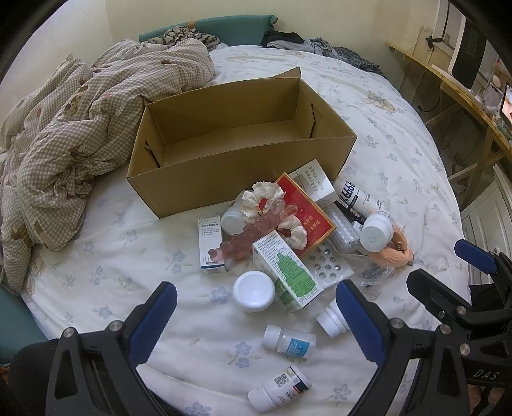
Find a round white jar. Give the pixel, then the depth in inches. <254, 291>, 6.6 inches
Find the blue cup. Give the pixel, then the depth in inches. I can't find the blue cup in this picture.
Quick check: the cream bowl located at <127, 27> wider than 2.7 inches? This photo doesn't show any cream bowl.
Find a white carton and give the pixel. <315, 184>
